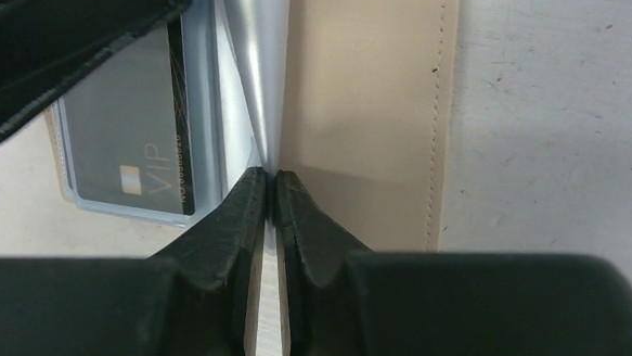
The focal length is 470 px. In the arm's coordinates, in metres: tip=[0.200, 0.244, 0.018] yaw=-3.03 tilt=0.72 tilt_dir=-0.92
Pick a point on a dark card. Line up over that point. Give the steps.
Dark card: at (133, 134)
Going straight down, the gripper lands at: (269, 178)
Error right in the picture ≈ -0.052 m
Error up in the picture ≈ 0.009 m
Picture right, in the arm's axes = (cos(yaw), sin(yaw)) = (cos(-3.03), sin(-3.03)) = (-0.994, -0.111)
Picture up, in the arm's axes = (-sin(yaw), cos(yaw)) = (0.111, -0.994)
Move = error right × picture right + error up × picture up = -0.052 × (-0.994, -0.111) + 0.009 × (0.111, -0.994) = (0.053, -0.003) m
Goal = tip + move = (0.200, 0.244) + (0.053, -0.003) = (0.253, 0.241) m
Length of the move = √(0.053² + (-0.003)²) = 0.053 m
Lined up before moving (within 0.02 m)? 0.053 ≥ 0.02, so no
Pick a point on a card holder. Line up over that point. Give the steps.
Card holder: at (370, 78)
Going straight down, the gripper lands at: (269, 178)
Error right in the picture ≈ 0.028 m
Error up in the picture ≈ 0.032 m
Picture right, in the arm's axes = (cos(yaw), sin(yaw)) = (cos(-3.03), sin(-3.03)) = (-0.994, -0.111)
Picture up, in the arm's axes = (-sin(yaw), cos(yaw)) = (0.111, -0.994)
Move = error right × picture right + error up × picture up = 0.028 × (-0.994, -0.111) + 0.032 × (0.111, -0.994) = (-0.024, -0.035) m
Goal = tip + move = (0.200, 0.244) + (-0.024, -0.035) = (0.176, 0.209) m
Length of the move = √((-0.024)² + (-0.035)²) = 0.042 m
Lined up before moving (within 0.02 m)? 0.042 ≥ 0.02, so no
